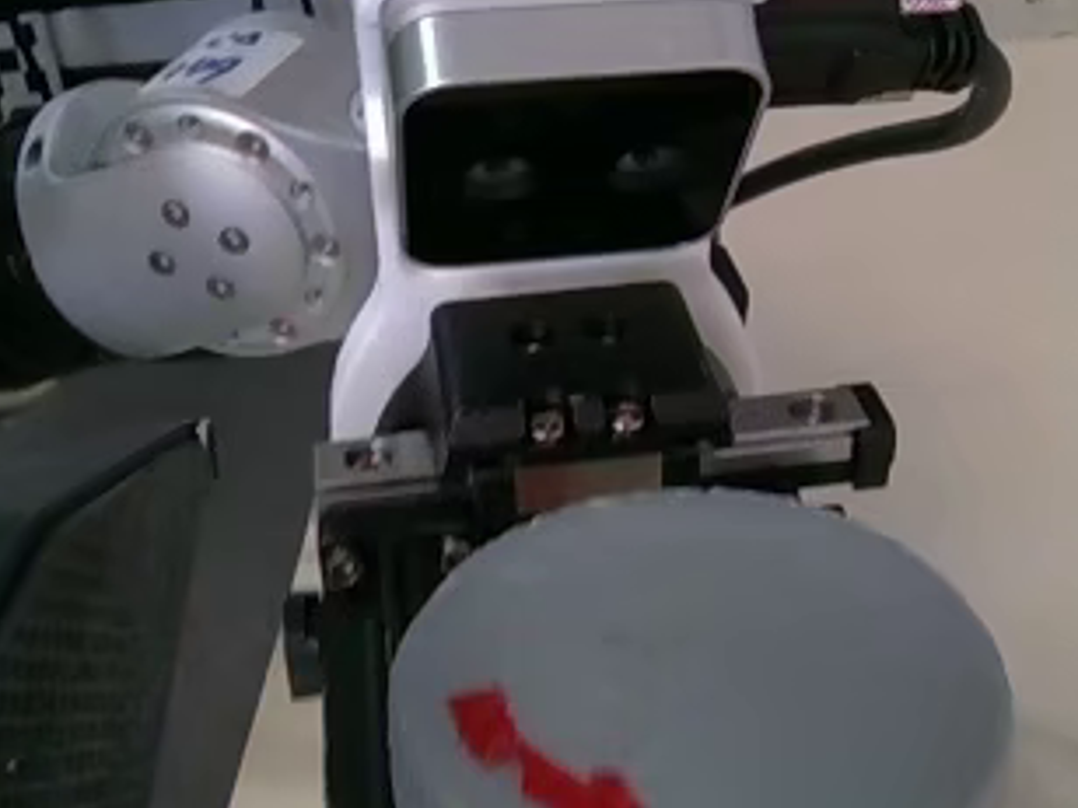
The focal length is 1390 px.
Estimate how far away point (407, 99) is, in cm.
15.1
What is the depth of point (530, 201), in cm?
17.3
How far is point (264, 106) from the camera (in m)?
0.258
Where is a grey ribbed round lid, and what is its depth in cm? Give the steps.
Location: (722, 652)
Edges: (393, 741), (1006, 741)
Apparent size = 1006 - 393 = 613 px
Real size ~ 4.5 cm
Depth = focal length * real size / apparent size = 1390 * 4.5 / 613 = 10.2 cm
